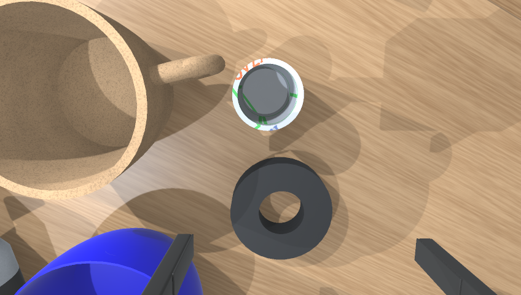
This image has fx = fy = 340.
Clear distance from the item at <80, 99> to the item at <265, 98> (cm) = 0.9 centimeters
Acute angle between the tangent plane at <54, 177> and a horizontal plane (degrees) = 88°
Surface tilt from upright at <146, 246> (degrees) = 6°
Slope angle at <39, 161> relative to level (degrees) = 87°
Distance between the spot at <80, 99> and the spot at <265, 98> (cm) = 12.7 centimeters
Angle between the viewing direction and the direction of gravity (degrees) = 12°
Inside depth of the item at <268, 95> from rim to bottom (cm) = 5.2 centimeters
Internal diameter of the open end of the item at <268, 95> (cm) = 3.4 centimeters
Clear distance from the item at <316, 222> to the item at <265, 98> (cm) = 2.9 centimeters
